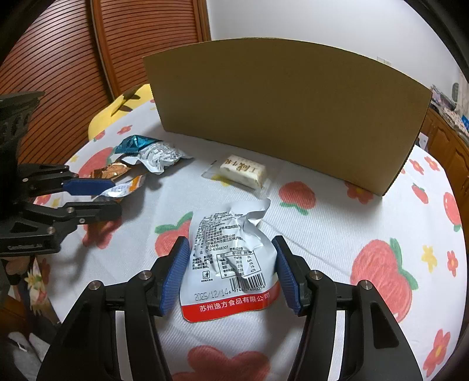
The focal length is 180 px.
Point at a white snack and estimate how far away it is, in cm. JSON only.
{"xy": [243, 171], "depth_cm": 15.7}
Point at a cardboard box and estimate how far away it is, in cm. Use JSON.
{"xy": [334, 111], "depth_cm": 11.5}
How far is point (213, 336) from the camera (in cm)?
8.5
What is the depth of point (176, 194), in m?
0.166
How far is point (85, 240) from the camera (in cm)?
13.6
